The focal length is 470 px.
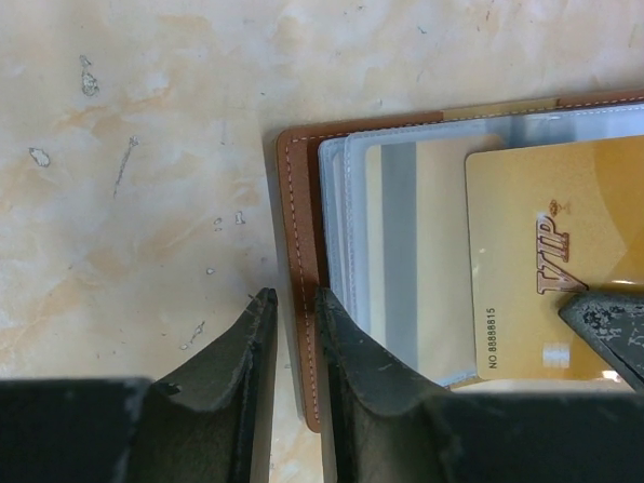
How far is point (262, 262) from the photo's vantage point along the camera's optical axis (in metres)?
0.149

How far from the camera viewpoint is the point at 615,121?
160mm

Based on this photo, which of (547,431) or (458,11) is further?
(458,11)

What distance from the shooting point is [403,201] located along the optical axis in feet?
0.501

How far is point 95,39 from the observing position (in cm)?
12.2

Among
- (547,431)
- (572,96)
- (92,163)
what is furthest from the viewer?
(572,96)

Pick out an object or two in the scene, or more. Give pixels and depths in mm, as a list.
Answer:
- gold VIP card (564, 240): 156 mm

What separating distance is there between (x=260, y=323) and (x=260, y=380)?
28 millimetres

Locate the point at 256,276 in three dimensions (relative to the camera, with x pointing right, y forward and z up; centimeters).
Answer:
(-2.1, 15.0, -1.1)

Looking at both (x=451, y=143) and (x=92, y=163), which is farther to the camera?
(x=451, y=143)

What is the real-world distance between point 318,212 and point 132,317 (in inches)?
2.60

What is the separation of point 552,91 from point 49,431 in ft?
0.608

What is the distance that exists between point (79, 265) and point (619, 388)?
18.4 cm

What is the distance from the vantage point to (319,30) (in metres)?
0.140

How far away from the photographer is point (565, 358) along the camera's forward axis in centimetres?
17.0

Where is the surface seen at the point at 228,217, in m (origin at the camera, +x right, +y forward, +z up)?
(-0.029, 0.143, 0.007)

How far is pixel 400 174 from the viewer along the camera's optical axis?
15.0cm

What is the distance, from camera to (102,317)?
13.7cm
